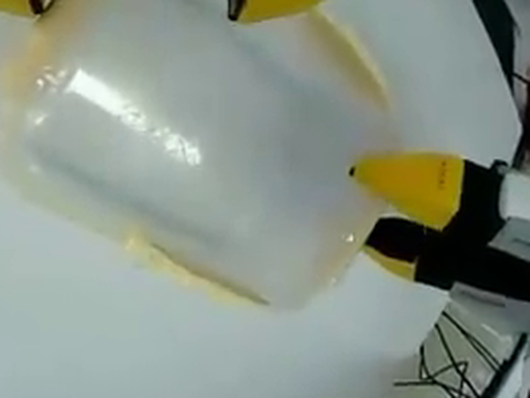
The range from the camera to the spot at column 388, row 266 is 0.23 metres.
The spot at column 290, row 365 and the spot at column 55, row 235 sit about 0.25 metres from each other.
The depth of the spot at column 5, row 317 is 0.19 metres.
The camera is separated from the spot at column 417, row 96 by 0.34 metres.
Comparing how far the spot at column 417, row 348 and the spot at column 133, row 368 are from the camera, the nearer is the spot at column 133, row 368.
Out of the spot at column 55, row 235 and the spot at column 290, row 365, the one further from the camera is the spot at column 290, row 365.
